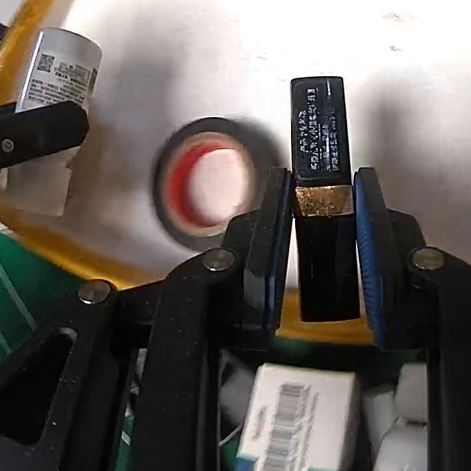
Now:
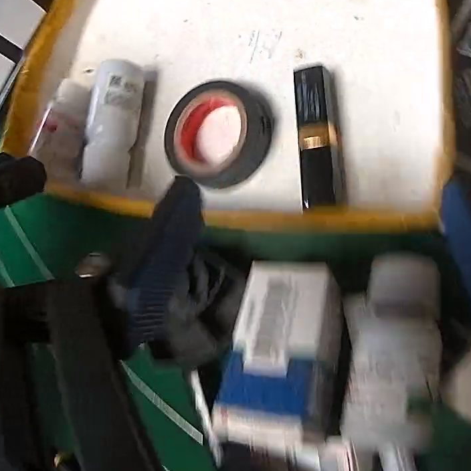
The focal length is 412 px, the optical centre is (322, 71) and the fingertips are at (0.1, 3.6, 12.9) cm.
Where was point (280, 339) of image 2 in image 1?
[296, 452]
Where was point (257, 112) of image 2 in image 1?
[265, 162]
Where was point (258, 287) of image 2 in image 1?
[269, 392]
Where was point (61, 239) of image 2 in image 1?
[35, 292]
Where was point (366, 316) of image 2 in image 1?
[394, 424]
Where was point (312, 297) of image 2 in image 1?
[335, 406]
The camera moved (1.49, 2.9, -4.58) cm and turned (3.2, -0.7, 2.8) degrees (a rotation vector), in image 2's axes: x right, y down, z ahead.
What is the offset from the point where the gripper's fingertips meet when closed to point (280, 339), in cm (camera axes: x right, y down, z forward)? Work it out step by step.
Match in image 1: (296, 452)
Lens distortion: too large to triangulate
Depth by eye: about 13.0 cm
Right of the camera: about -1.6 cm
Down from the camera: about 10.0 cm
From the fingertips = (right, down, depth) - fingertips = (-1.6, 10.0, 13.0) - (0.1, 3.6, 12.9) = (-1.7, 6.4, 0.1) cm
Between the fingers? no
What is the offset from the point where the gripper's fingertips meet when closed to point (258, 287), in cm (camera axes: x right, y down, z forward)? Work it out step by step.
Match in image 1: (269, 392)
Lens distortion: too large to triangulate
Depth by eye: about 15.2 cm
Right of the camera: about -2.7 cm
Down from the camera: about 8.9 cm
From the fingertips = (right, down, depth) - fingertips = (-2.7, 8.9, 15.2) - (0.1, 3.6, 12.9) = (-2.8, 5.3, 2.3) cm
Between the fingers? no
